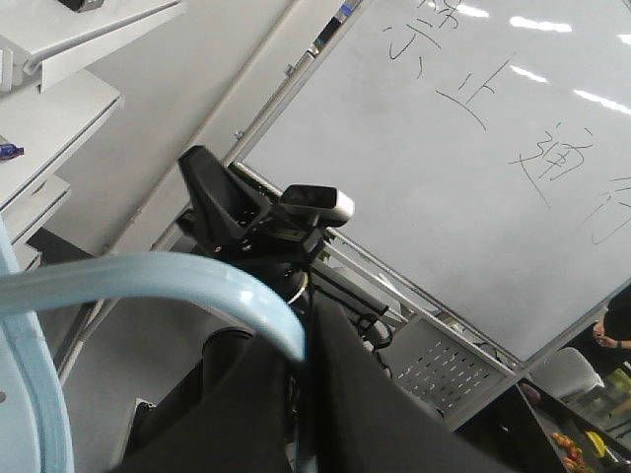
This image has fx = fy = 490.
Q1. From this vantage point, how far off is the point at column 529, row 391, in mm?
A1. ~1772 mm.

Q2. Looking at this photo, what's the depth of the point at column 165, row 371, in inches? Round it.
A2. ~68 in.

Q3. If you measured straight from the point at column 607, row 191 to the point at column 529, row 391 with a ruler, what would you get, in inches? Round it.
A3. ~32 in.

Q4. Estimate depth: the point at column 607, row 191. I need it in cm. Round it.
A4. ~136 cm.

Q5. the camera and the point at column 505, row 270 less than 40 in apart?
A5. No.

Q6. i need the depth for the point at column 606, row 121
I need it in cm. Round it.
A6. ~126 cm.

